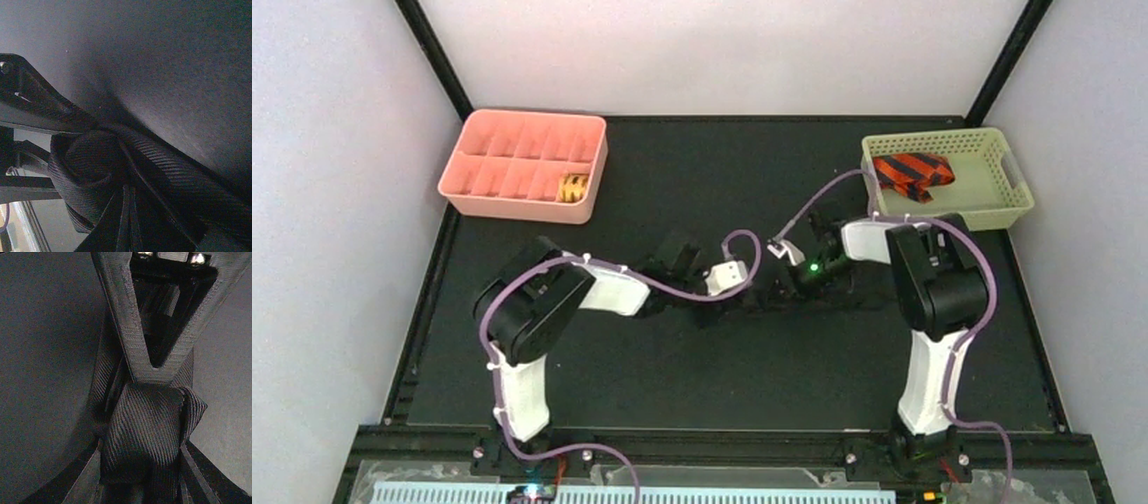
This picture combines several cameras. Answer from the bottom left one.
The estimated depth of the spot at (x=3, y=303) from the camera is 14.1 cm.
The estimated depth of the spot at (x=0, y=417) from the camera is 11.0 cm.
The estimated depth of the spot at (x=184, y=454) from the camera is 7.5 cm.
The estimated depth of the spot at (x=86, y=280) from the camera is 15.4 cm.
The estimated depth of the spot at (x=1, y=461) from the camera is 10.2 cm.
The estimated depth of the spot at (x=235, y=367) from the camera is 12.8 cm.
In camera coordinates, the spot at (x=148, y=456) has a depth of 7.8 cm.
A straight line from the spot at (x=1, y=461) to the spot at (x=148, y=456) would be 7.3 cm long.
